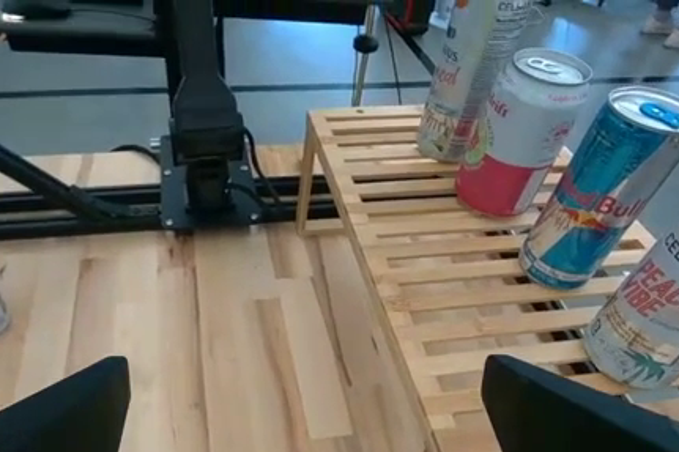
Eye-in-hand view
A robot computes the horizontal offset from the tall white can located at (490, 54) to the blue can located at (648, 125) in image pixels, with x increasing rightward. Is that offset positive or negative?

Positive

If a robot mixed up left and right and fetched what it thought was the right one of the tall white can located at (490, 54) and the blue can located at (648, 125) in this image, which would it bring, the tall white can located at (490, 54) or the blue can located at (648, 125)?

The tall white can

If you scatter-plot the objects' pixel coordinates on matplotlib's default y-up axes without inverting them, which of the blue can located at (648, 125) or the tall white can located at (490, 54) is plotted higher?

The blue can

